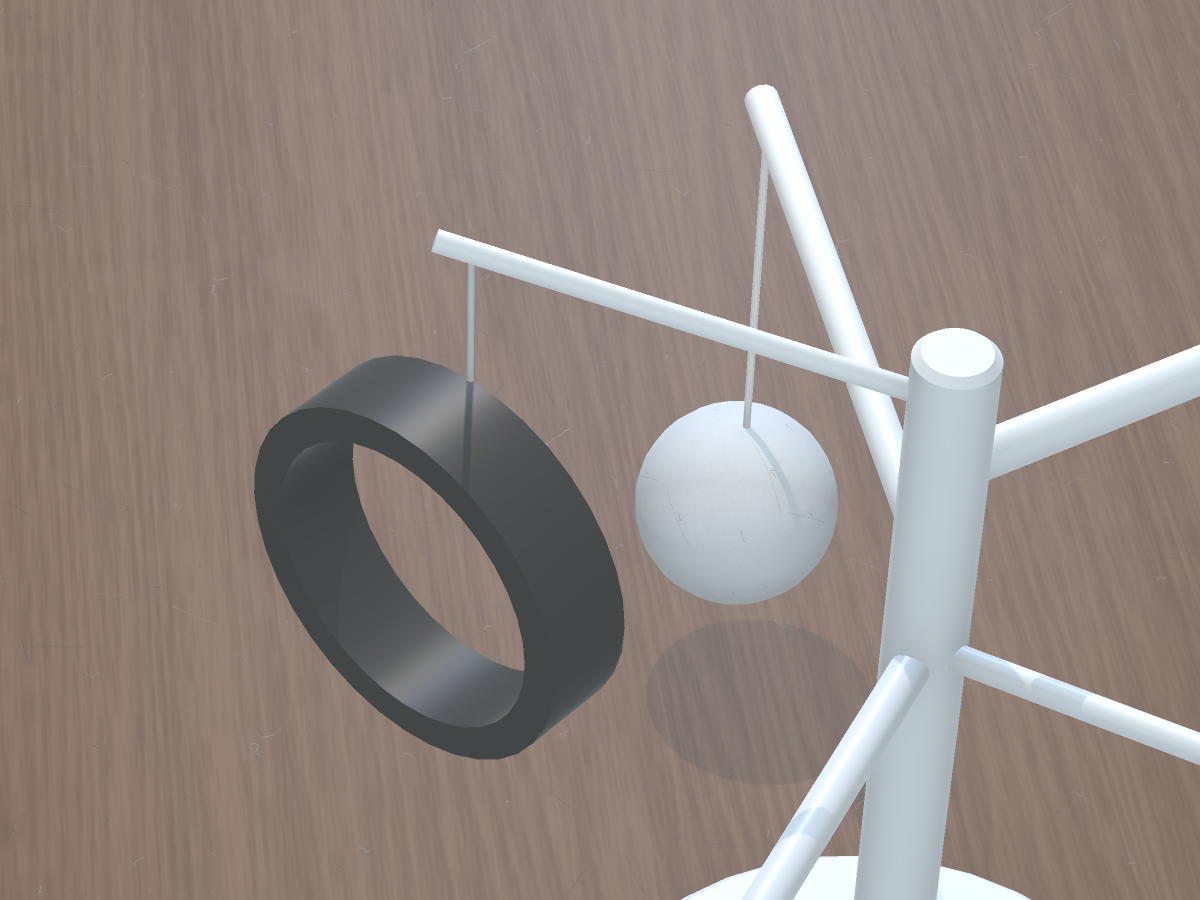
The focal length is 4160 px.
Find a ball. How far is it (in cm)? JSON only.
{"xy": [736, 503], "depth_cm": 113.2}
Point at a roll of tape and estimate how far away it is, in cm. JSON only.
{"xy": [499, 510], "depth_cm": 91.1}
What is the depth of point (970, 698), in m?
1.197
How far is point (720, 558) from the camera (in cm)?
113.7
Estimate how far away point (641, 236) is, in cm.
134.7
